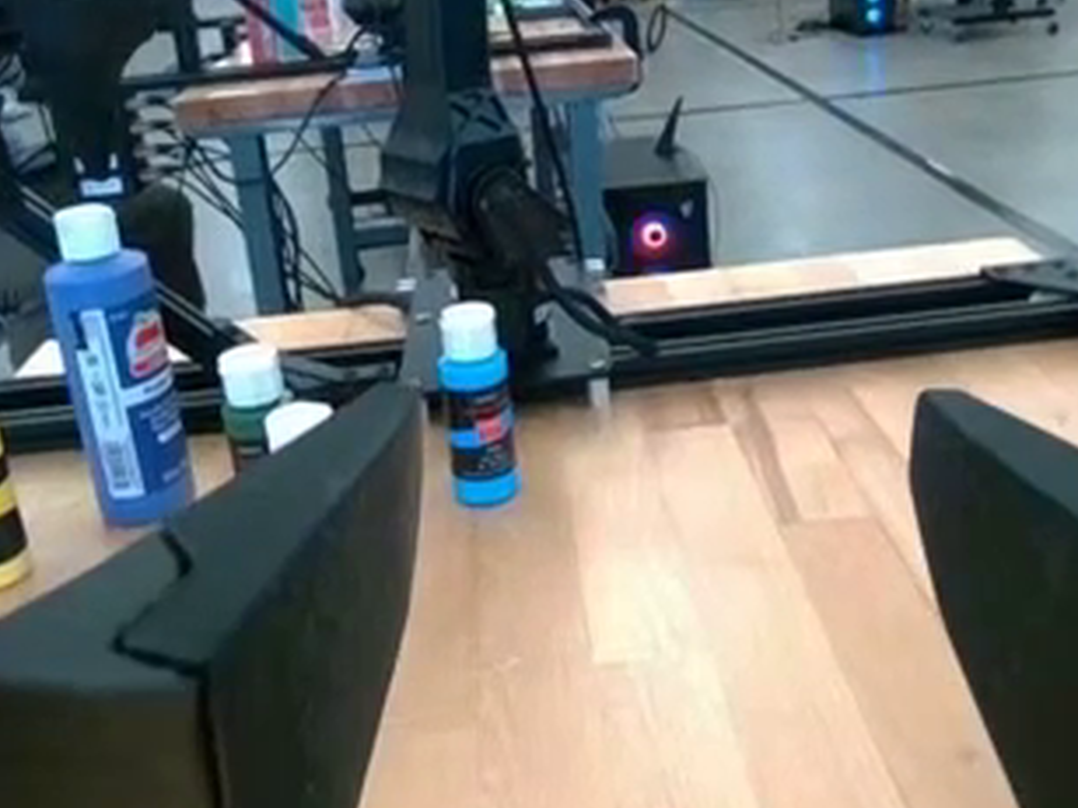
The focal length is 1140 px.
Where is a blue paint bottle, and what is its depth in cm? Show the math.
Pixel: (106, 320)
Opposite edges: (67, 374), (169, 353)
Apparent size = sqrt((169 - 67)^2 + (374 - 353)^2) = 104 px
Real size ≈ 4.9 cm
Distance = focal length * real size / apparent size = 1140 * 4.9 / 104 = 53.7 cm
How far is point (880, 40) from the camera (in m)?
6.130
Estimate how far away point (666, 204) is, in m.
2.449
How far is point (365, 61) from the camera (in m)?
1.984
